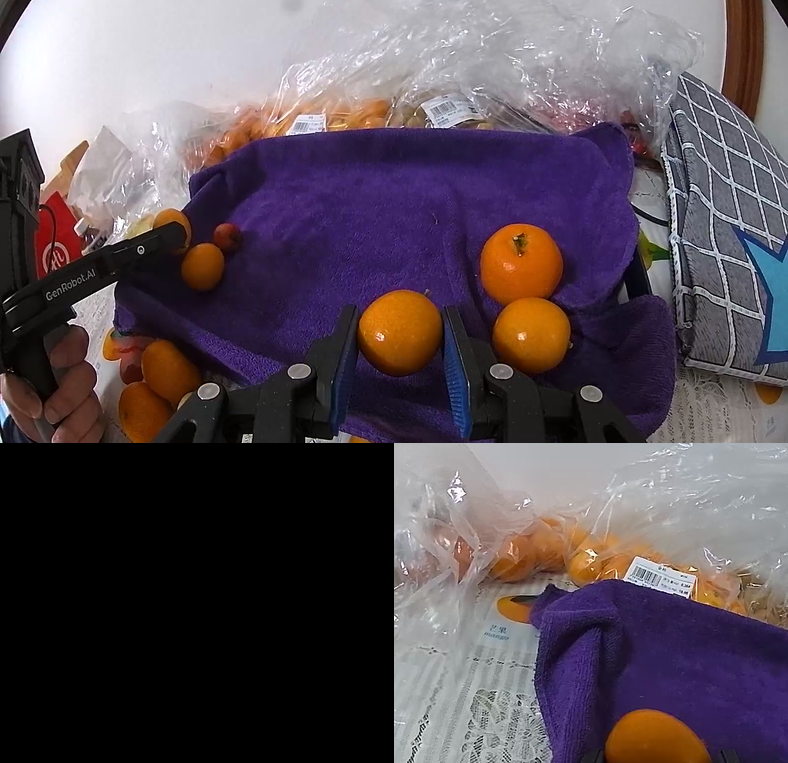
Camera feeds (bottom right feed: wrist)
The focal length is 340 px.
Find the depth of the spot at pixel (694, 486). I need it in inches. 12.5 in.
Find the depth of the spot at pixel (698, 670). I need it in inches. 9.1 in.
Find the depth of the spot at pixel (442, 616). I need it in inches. 8.7 in.
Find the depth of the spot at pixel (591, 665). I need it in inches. 6.5 in.
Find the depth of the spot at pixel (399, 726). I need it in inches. 5.9 in.
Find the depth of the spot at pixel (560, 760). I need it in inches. 4.6 in.
